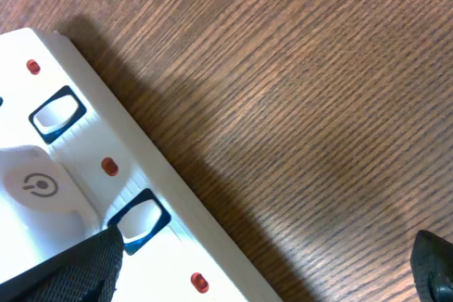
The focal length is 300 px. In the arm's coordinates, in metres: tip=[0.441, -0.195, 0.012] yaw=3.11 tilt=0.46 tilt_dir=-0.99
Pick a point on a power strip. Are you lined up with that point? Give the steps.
Power strip: pixel (31, 62)
Where the gripper would land: (282, 222)
Gap right in the picture ≈ -0.102 m
Gap up in the picture ≈ 0.062 m
Picture right, in the arm's axes = (cos(yaw), sin(yaw)) = (cos(3.11), sin(3.11)) = (-1.000, 0.032)
Picture up, in the arm's axes = (-sin(yaw), cos(yaw)) = (-0.032, -1.000)
Move = gap right * picture right + gap up * picture up = -0.102 * (-1.000, 0.032) + 0.062 * (-0.032, -1.000) = (0.100, -0.065) m
Target = tip + move = (0.441, -0.195) + (0.100, -0.065) = (0.541, -0.260) m
Distance to move = sqrt(0.100^2 + (-0.065)^2) = 0.119 m
Lined up (within 0.02 m)? 0.119 >= 0.02, so no
